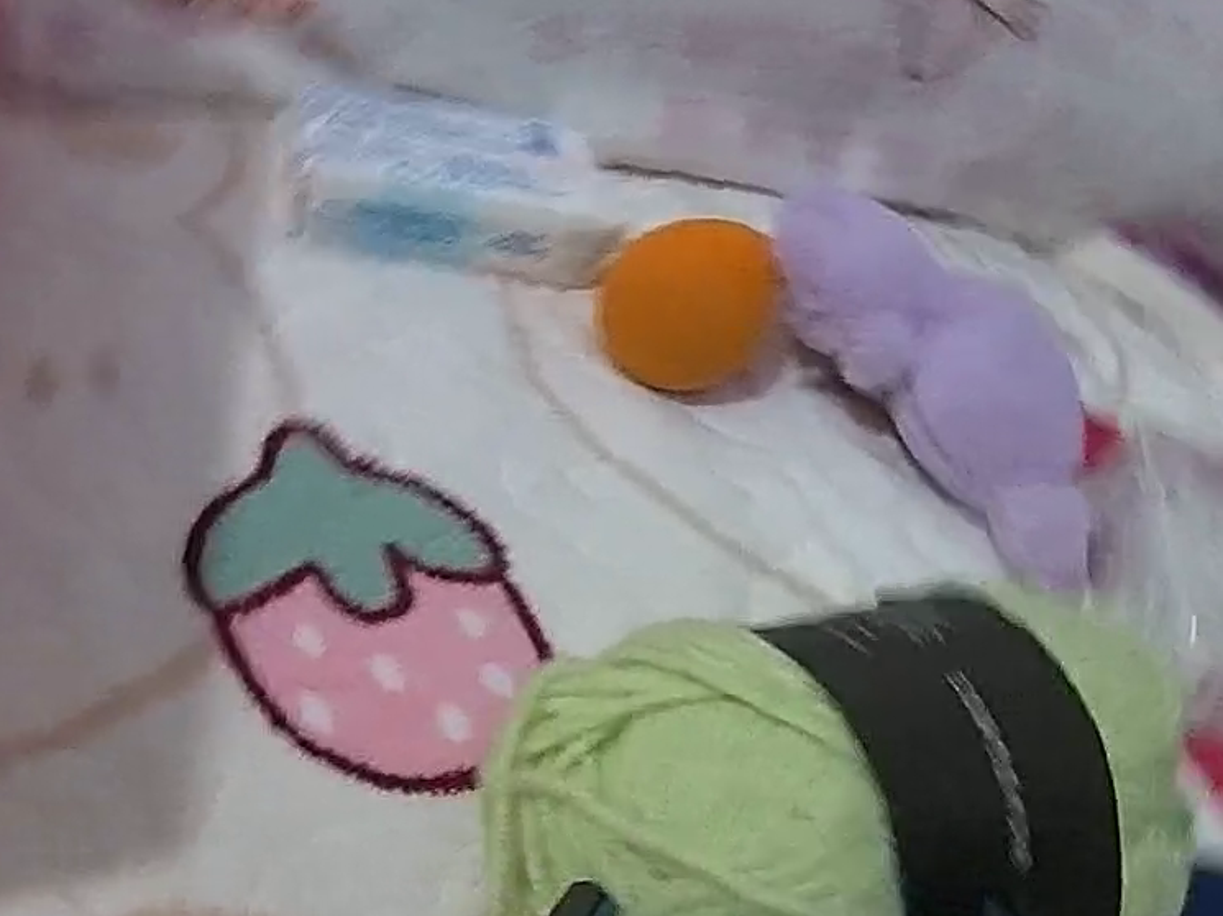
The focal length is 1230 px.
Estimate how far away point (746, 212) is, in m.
0.35
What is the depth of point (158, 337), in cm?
22.2
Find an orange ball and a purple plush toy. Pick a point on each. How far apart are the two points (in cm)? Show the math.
Orange ball: pixel (690, 296), depth ≈ 27.3 cm
Purple plush toy: pixel (962, 361), depth ≈ 29.5 cm
Gap in the image plane ≈ 6.6 cm
Depth gap = 29.5 - 27.3 = 2.2 cm
Straight-line distance = √(gap in the image plane² + depth gap²) = √(6.6² + 2.2²) = 7.0 cm
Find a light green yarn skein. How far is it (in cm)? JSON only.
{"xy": [680, 769], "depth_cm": 15.1}
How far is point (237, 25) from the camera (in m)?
0.26
